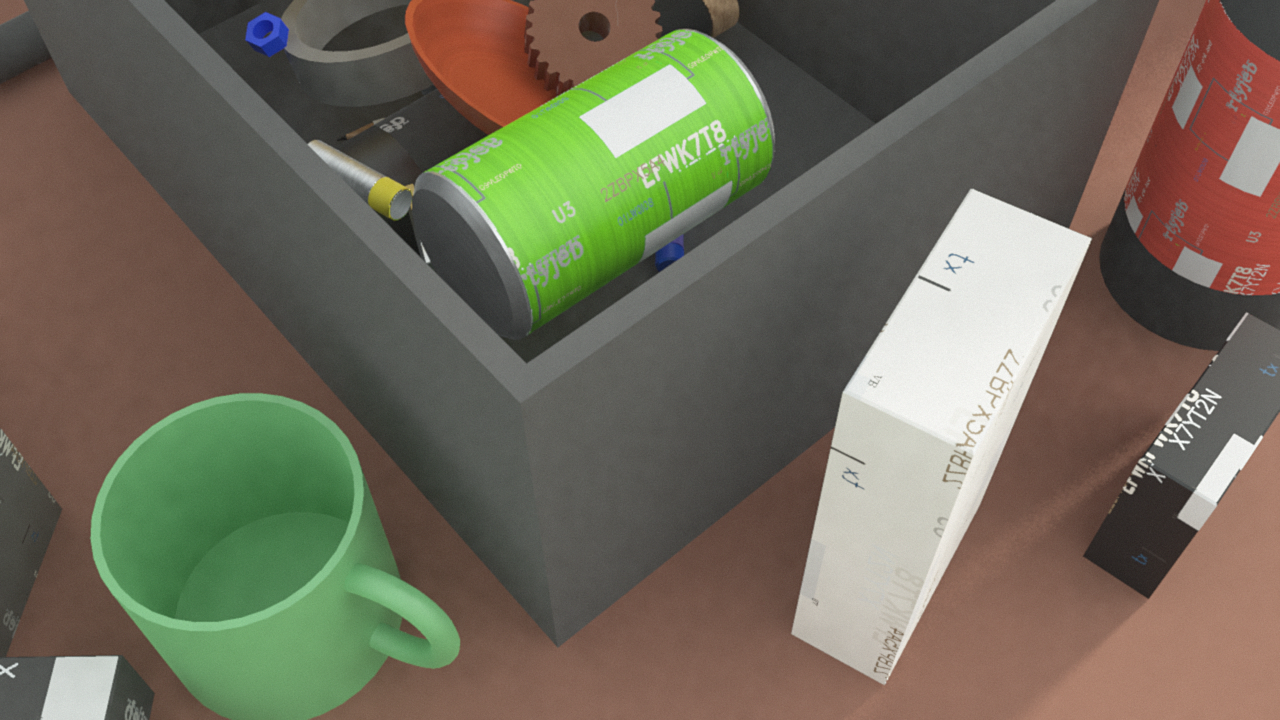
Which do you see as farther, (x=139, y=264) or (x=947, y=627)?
(x=139, y=264)

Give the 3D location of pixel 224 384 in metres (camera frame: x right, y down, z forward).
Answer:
(-0.180, 0.011, 0.570)

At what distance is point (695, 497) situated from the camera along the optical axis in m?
0.496

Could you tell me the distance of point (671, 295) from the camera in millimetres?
381

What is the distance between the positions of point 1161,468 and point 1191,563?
8.4cm

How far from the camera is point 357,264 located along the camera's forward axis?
1.357 feet

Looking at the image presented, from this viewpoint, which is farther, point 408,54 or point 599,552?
point 408,54

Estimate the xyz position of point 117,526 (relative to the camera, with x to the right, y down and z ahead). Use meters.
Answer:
(-0.179, 0.057, 0.450)

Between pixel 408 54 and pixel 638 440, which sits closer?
pixel 638 440

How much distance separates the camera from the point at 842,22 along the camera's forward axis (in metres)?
0.629

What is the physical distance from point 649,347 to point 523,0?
37.5cm

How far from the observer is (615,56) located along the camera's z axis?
0.565 m

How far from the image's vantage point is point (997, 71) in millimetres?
434

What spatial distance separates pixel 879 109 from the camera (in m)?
0.644

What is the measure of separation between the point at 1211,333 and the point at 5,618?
0.502 metres

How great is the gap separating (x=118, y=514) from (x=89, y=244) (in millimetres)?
212

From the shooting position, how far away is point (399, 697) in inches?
19.24
